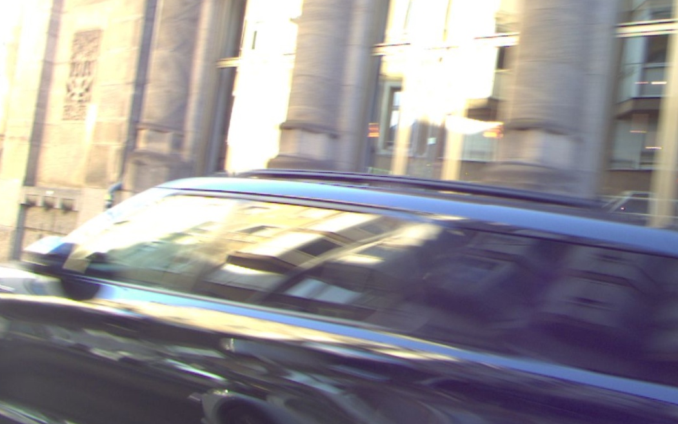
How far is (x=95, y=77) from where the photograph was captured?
1209cm

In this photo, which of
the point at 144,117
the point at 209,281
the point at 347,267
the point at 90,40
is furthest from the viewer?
the point at 90,40

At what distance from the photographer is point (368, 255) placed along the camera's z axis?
215 cm

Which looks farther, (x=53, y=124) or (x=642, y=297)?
(x=53, y=124)

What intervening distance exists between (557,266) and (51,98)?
12.9 meters

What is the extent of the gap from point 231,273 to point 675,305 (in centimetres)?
153

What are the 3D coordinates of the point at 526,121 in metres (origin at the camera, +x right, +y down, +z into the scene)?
(1.91, -0.89, 6.32)

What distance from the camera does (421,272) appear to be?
1.94 meters

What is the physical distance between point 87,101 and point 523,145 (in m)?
8.57

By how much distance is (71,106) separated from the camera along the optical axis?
12485 millimetres

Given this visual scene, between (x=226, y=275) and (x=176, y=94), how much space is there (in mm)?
8896

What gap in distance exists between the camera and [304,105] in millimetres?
8579

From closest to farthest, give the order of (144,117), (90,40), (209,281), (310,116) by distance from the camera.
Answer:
(209,281) < (310,116) < (144,117) < (90,40)

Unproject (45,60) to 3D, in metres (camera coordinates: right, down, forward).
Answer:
(-5.35, -2.68, 13.00)

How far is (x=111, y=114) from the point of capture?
11.2 m

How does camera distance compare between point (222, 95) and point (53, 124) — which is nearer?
point (222, 95)

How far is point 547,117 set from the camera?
628 cm

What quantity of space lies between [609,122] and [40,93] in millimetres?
10581

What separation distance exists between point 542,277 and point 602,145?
5.45 metres

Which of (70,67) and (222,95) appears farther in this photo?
(70,67)

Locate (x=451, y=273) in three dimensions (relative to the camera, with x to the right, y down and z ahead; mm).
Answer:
(334, 177, 1857)

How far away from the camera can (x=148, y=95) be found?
35.6 ft

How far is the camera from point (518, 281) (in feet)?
5.93
